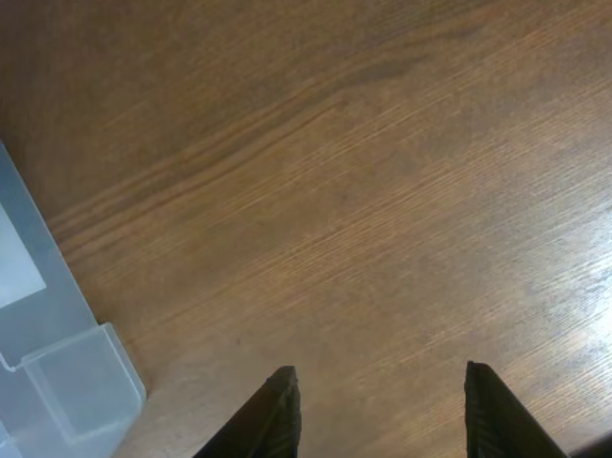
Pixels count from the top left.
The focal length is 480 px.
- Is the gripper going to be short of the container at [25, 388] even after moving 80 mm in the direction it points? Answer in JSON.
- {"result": true}
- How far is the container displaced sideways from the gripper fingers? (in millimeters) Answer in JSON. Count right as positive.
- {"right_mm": -259}
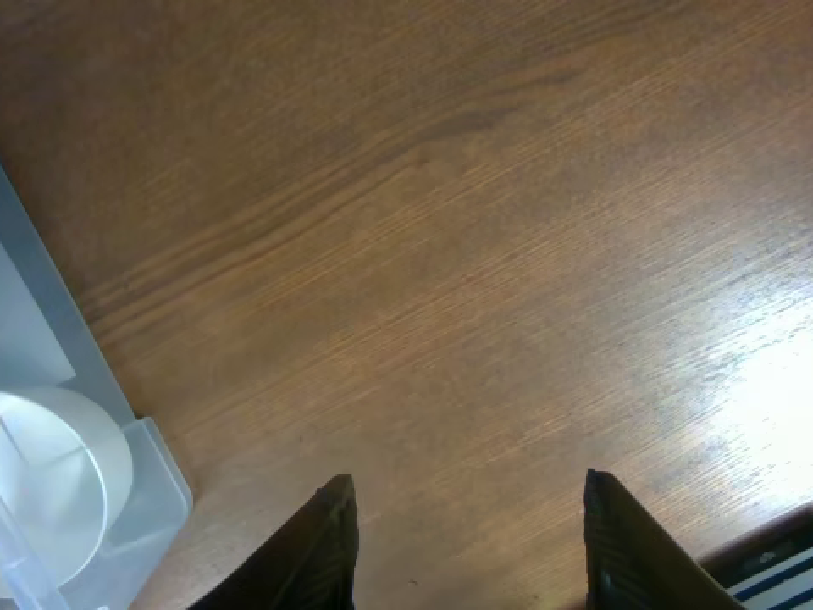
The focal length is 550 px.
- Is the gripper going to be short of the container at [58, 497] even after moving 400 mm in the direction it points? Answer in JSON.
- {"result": false}
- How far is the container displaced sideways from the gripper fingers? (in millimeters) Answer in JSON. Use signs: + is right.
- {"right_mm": -229}
